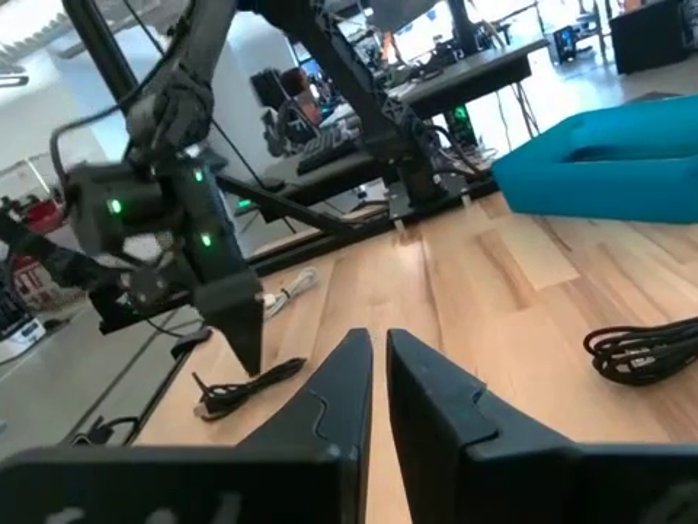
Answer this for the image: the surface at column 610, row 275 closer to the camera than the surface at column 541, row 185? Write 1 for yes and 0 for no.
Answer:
1
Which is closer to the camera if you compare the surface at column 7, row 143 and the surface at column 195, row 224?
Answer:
surface at column 195, row 224
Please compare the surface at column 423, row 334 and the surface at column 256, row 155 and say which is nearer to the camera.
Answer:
surface at column 423, row 334
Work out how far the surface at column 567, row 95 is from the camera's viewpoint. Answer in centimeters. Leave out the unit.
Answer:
396.0
